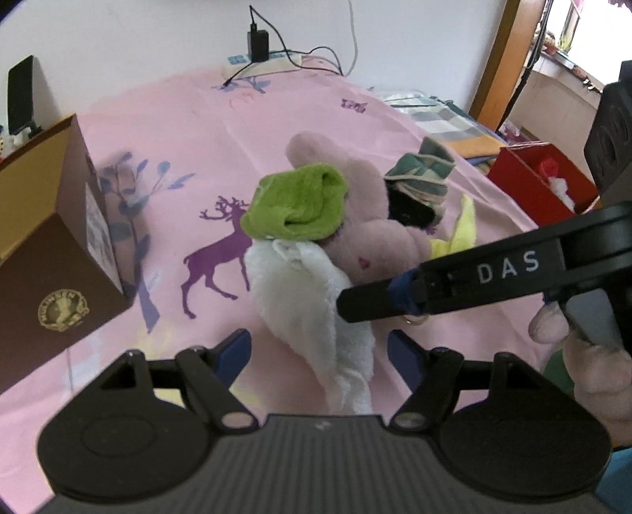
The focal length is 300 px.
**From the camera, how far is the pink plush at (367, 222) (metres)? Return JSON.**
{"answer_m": 0.200}

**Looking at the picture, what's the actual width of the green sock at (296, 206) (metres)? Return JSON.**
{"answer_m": 0.061}

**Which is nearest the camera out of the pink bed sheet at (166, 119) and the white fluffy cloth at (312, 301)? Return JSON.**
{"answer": "white fluffy cloth"}

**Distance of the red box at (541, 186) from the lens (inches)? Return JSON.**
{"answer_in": 15.1}

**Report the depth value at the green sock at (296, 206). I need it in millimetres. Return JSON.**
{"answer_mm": 176}

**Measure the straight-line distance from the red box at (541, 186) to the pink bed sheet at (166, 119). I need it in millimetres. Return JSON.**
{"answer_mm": 625}

